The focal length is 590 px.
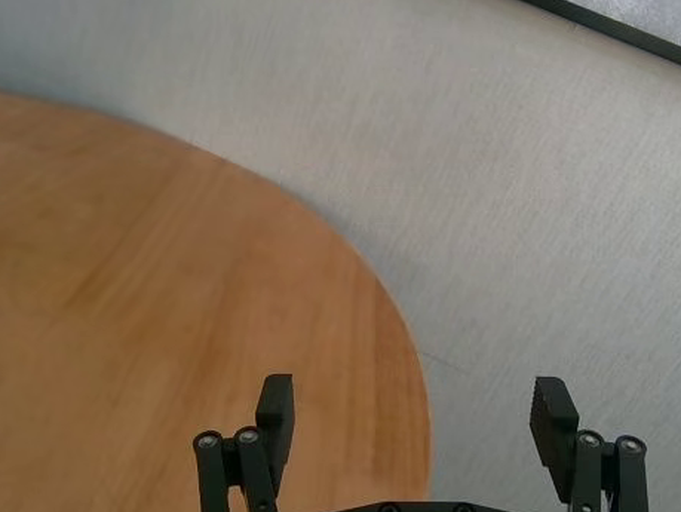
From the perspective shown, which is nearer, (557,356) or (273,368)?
(273,368)

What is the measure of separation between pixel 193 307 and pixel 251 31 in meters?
0.281

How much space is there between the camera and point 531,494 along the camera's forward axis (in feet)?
2.178

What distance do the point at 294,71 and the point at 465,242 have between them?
228 millimetres

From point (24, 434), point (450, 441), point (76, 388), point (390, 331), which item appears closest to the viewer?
point (24, 434)

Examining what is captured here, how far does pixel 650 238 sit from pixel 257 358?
0.363 m

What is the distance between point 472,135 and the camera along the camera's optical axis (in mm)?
517

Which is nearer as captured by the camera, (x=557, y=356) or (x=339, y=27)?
(x=339, y=27)

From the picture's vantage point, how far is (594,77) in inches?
18.29

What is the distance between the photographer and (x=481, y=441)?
25.76 inches

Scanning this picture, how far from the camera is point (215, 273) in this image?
436mm

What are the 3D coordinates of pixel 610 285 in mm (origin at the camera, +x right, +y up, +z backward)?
(253, -28, -534)

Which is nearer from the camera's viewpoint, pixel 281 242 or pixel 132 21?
pixel 281 242

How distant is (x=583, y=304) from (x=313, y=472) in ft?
1.148

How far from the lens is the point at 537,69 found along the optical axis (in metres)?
0.476

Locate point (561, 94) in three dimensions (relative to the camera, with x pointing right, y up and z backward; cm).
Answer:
(18.6, 13.6, -47.8)

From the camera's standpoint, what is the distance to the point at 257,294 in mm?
428

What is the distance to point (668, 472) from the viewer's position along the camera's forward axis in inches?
23.60

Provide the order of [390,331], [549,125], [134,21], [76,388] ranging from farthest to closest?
[134,21], [549,125], [390,331], [76,388]

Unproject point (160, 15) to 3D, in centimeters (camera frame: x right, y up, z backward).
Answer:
(-17.1, 23.0, -56.0)

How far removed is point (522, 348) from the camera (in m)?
0.590

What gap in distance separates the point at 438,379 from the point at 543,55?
1.144ft

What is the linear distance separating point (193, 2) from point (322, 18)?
127 millimetres
